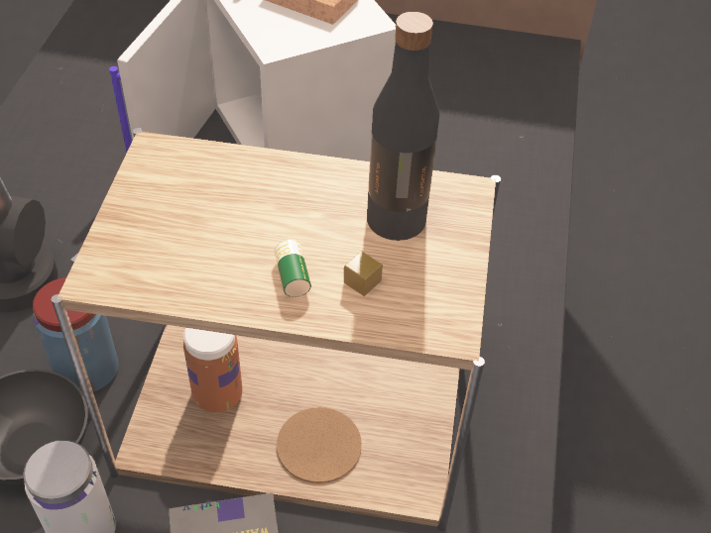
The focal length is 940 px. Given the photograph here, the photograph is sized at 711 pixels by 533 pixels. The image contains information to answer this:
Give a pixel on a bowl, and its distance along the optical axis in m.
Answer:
[19, 421], 1.148 m

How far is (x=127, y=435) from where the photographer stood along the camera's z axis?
112.9 cm

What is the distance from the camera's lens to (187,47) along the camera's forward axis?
4.564 feet

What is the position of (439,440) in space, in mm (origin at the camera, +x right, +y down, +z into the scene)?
(102, 211, 1138)

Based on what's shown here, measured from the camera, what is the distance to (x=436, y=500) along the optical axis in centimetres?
108.4

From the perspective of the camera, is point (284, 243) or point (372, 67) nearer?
point (284, 243)

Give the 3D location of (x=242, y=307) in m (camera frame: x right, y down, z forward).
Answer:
(-0.104, 0.038, 0.864)

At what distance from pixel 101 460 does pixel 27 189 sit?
495 millimetres

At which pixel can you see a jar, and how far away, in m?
(213, 369), 1.079 m

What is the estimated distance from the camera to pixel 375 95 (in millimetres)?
1370

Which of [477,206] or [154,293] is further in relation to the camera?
[477,206]

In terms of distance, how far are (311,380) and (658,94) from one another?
1800 millimetres

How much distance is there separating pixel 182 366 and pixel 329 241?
37.0cm

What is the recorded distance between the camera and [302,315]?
2.823 ft

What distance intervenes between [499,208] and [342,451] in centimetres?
49.3

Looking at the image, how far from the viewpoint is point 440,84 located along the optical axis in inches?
63.72

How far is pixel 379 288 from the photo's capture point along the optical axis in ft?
2.901

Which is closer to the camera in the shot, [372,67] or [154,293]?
[154,293]

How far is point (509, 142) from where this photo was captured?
152.6 cm
